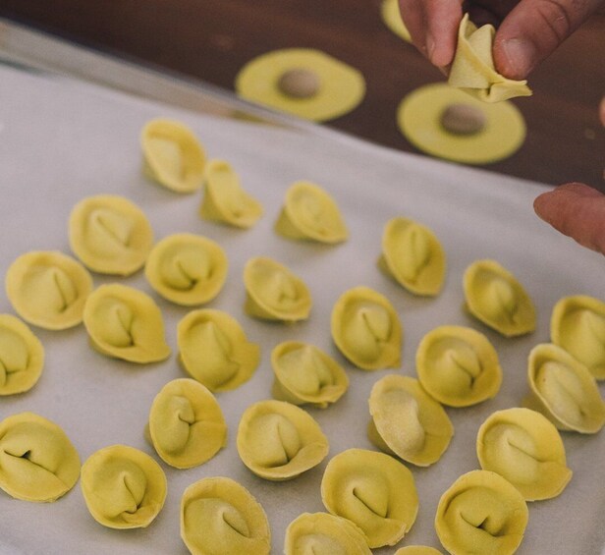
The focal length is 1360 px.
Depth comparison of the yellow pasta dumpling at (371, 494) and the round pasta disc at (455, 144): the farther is the round pasta disc.
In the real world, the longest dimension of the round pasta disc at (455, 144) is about 2in.
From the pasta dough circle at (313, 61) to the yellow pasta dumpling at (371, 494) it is 10in.
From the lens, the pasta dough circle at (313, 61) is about 26in away.
